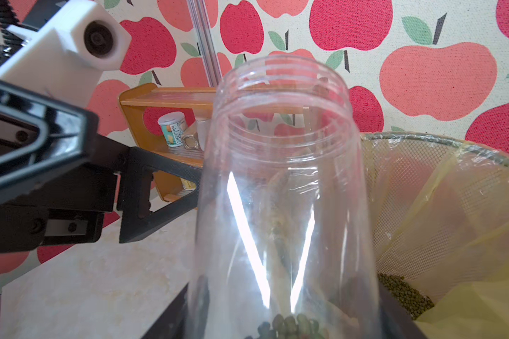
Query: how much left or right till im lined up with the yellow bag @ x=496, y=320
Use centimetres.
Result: Measured sideways from the fingers, the position of the yellow bag @ x=496, y=320 is 11.3 cm to the right.
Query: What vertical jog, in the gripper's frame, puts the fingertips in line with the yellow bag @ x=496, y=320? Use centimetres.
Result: For the arm to point straight at the yellow bag @ x=496, y=320, its up/down shift in the gripper's own frame is 4.1 cm down.
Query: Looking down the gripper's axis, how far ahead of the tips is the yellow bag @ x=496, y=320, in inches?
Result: The forward offset of the yellow bag @ x=496, y=320 from the gripper's fingertips along the gripper's axis is 0.5 in.
